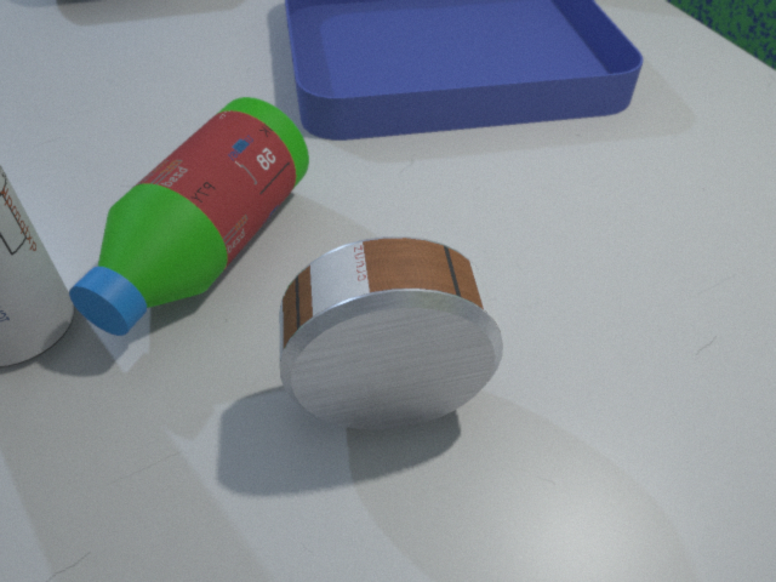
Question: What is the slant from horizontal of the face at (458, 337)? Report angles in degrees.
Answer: 90°.

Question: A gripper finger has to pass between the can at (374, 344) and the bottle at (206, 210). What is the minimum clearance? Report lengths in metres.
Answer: 0.059 metres.

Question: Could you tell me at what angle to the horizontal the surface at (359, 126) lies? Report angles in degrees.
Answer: 90°.

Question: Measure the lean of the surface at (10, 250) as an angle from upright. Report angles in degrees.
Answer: 0°.

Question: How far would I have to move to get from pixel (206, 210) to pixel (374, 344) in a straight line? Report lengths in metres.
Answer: 0.119 metres.

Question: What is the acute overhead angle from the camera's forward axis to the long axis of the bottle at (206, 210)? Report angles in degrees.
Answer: 24°.

